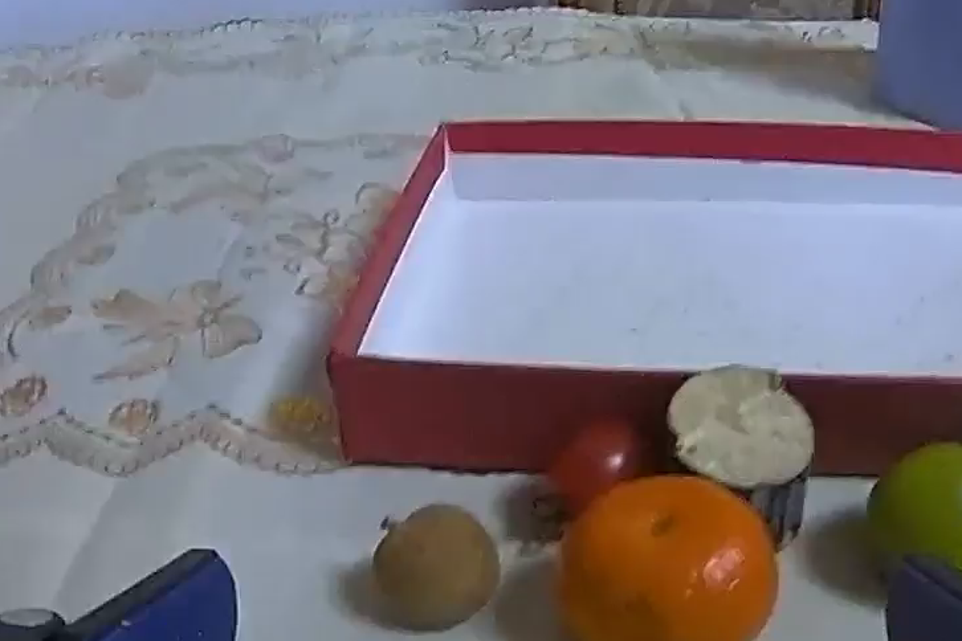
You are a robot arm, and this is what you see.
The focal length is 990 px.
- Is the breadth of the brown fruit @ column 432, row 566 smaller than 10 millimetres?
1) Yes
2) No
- 2) No
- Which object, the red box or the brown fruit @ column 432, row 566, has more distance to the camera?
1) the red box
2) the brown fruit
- 1) the red box
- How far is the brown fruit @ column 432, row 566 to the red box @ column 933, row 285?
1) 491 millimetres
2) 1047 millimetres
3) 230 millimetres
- 3) 230 millimetres
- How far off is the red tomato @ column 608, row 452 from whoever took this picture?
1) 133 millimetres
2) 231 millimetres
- 2) 231 millimetres
